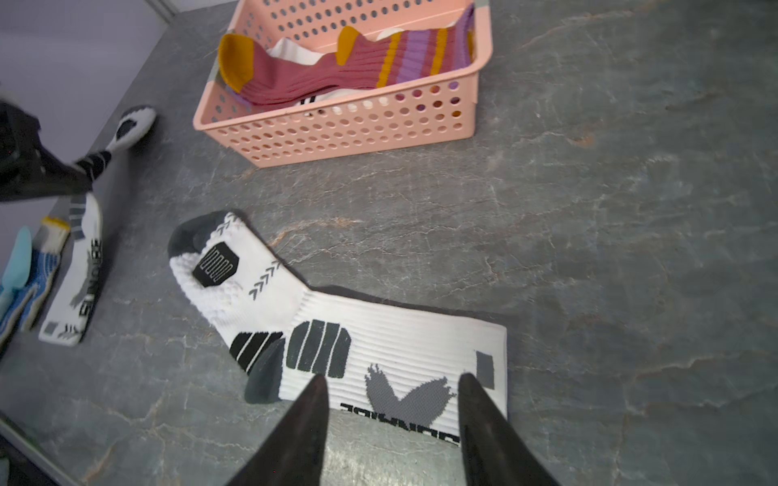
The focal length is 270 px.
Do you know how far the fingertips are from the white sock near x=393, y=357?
139 mm.

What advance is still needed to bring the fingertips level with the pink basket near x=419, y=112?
201 mm.

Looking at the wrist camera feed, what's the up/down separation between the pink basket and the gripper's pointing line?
Up 71 mm.

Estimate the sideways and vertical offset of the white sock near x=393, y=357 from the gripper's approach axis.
Right 1 mm; down 98 mm.

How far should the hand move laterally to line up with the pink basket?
Right 24 mm.

